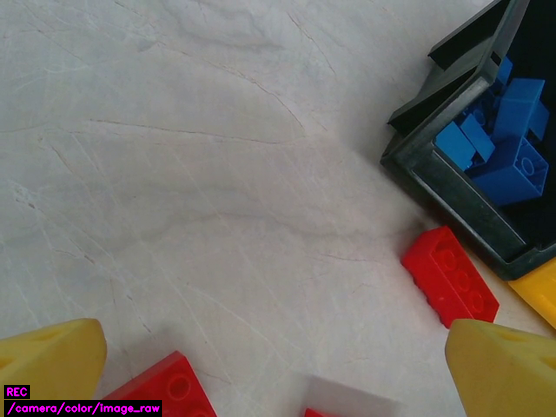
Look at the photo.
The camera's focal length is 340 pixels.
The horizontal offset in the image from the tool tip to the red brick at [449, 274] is 4 inches to the right.
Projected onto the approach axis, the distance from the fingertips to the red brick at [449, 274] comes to 4 inches.
